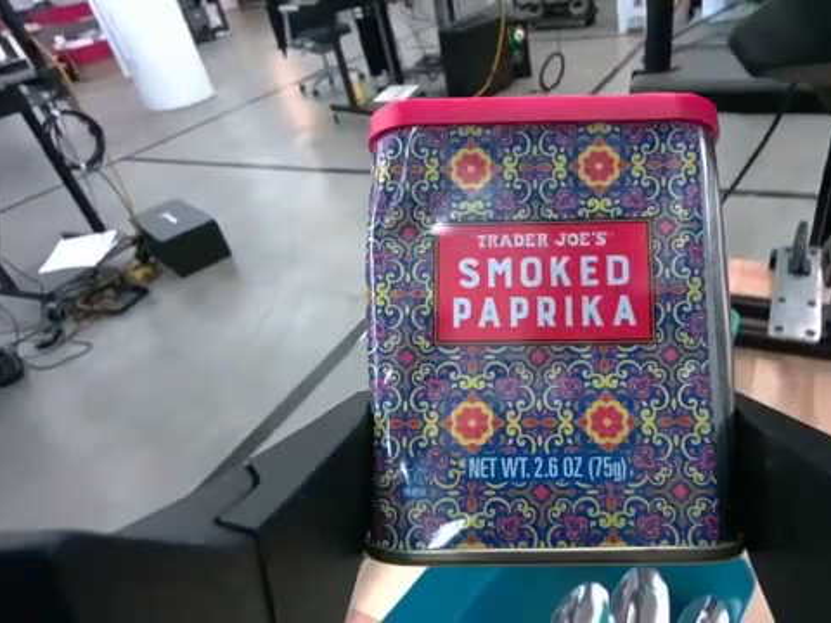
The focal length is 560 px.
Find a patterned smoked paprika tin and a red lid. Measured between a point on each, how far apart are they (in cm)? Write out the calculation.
Patterned smoked paprika tin: at (551, 310), depth: about 9.1 cm
Red lid: at (646, 106), depth: about 9.4 cm
Difference in the image plane: about 3.8 cm
Depth difference = 9.4 - 9.1 = 0.3 cm
Distance = sqrt(difference in the image plane^2 + depth difference^2) = sqrt(3.8^2 + 0.3^2) = 3.8 cm
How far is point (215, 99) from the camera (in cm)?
542.6
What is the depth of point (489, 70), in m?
4.624
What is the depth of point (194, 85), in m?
5.094
